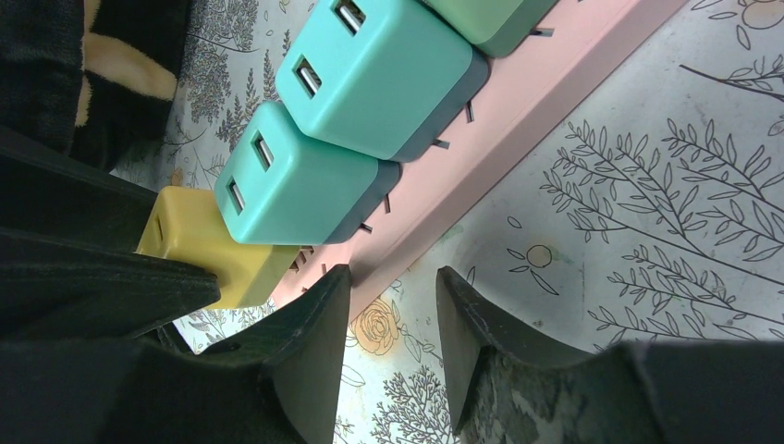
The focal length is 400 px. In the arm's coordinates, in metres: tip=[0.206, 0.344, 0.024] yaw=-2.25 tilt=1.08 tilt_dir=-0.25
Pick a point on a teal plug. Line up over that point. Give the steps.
Teal plug: pixel (300, 189)
Spot straight below the gripper: (403, 274)
Error right in the image ≈ 0.004 m
Error up in the image ≈ 0.027 m
Image right, in the arm's axes = (cos(yaw), sin(yaw)) = (cos(-2.25), sin(-2.25)) = (-0.628, -0.778)
Image up, in the arm's axes = (-sin(yaw), cos(yaw)) = (0.778, -0.628)
Move = error right * image right + error up * image up = 0.004 * (-0.628, -0.778) + 0.027 * (0.778, -0.628) = (0.018, -0.020) m
Goal = tip + move = (0.206, 0.344) + (0.018, -0.020) = (0.224, 0.324) m
Distance to move = sqrt(0.018^2 + (-0.020)^2) = 0.027 m
Already lined up (within 0.02 m)? 0.027 >= 0.02, so no
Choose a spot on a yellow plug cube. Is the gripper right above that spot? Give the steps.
Yellow plug cube: pixel (186, 236)
Spot straight below the gripper: (403, 274)
Error right in the image ≈ -0.027 m
Error up in the image ≈ 0.014 m
Image right, in the arm's axes = (cos(yaw), sin(yaw)) = (cos(-2.25), sin(-2.25)) = (-0.628, -0.778)
Image up, in the arm's axes = (-sin(yaw), cos(yaw)) = (0.778, -0.628)
Move = error right * image right + error up * image up = -0.027 * (-0.628, -0.778) + 0.014 * (0.778, -0.628) = (0.028, 0.012) m
Goal = tip + move = (0.206, 0.344) + (0.028, 0.012) = (0.234, 0.356) m
Distance to move = sqrt(0.028^2 + 0.012^2) = 0.030 m
Lined up (within 0.02 m)? 0.030 >= 0.02, so no
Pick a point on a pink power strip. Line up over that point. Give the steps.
Pink power strip: pixel (559, 65)
Spot straight below the gripper: (403, 274)
Error right in the image ≈ 0.064 m
Error up in the image ≈ 0.059 m
Image right, in the arm's axes = (cos(yaw), sin(yaw)) = (cos(-2.25), sin(-2.25)) = (-0.628, -0.778)
Image up, in the arm's axes = (-sin(yaw), cos(yaw)) = (0.778, -0.628)
Move = error right * image right + error up * image up = 0.064 * (-0.628, -0.778) + 0.059 * (0.778, -0.628) = (0.006, -0.087) m
Goal = tip + move = (0.206, 0.344) + (0.006, -0.087) = (0.212, 0.257) m
Distance to move = sqrt(0.006^2 + (-0.087)^2) = 0.087 m
Already lined up (within 0.02 m)? 0.087 >= 0.02, so no
